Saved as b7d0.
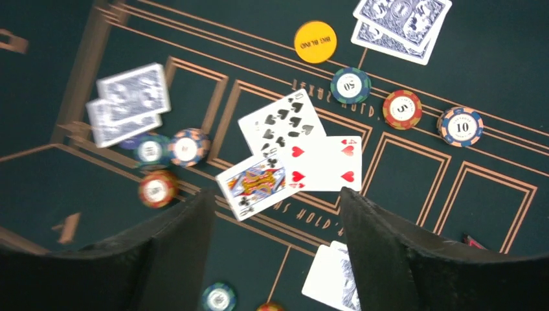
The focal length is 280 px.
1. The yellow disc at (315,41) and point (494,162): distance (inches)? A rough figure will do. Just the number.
9
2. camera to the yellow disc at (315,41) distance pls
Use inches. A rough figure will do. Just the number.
13
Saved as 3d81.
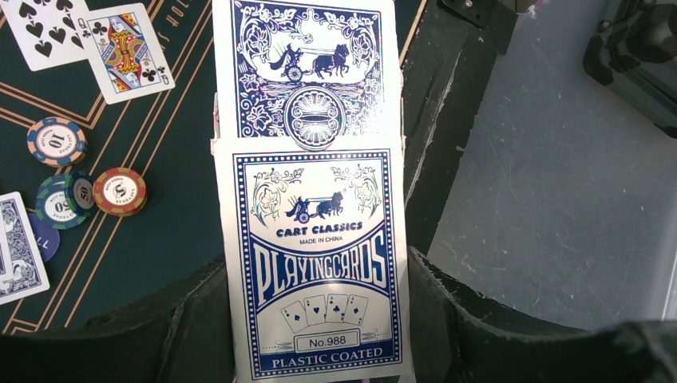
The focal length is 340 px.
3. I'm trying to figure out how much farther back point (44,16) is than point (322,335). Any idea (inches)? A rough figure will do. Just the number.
8
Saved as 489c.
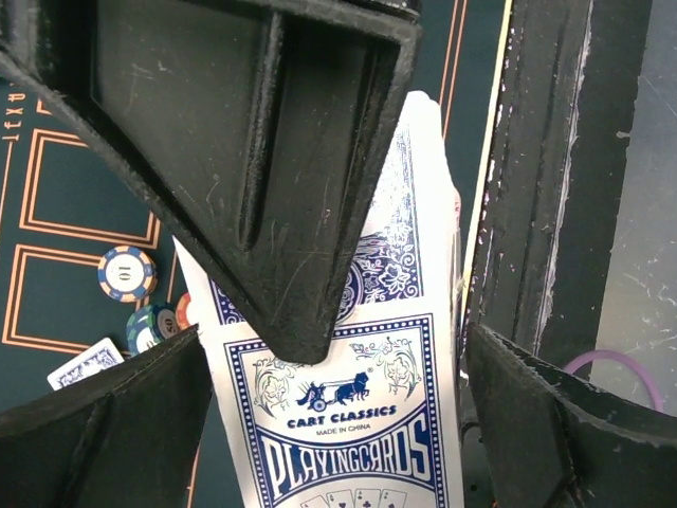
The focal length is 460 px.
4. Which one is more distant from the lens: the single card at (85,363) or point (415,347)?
single card at (85,363)
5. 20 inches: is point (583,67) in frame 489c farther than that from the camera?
No.
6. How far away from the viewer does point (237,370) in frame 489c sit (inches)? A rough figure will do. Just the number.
5
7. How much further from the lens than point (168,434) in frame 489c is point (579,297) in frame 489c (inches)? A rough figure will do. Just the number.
10
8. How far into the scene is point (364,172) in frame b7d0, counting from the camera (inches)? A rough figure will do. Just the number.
13
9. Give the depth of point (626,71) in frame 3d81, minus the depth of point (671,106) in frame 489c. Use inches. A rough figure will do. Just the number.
4
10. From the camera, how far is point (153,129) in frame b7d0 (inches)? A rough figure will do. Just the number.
14
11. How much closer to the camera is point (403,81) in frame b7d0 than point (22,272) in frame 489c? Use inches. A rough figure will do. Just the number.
2
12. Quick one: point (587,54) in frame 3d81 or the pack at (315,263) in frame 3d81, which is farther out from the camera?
point (587,54) in frame 3d81
